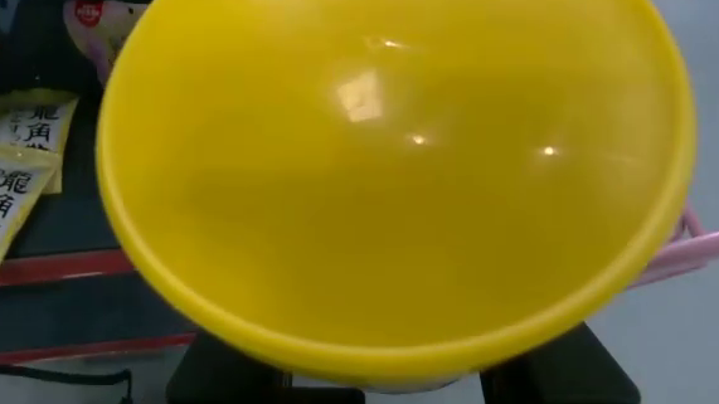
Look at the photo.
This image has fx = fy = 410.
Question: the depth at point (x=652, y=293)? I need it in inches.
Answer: 45.1in

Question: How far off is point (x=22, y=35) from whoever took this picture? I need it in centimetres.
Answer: 58.4cm

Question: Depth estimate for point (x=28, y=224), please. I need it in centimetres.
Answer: 58.6cm

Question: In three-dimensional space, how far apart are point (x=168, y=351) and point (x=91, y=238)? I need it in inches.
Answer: 20.1in

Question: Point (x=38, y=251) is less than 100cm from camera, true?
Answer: yep

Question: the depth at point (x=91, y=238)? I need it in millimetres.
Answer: 586mm

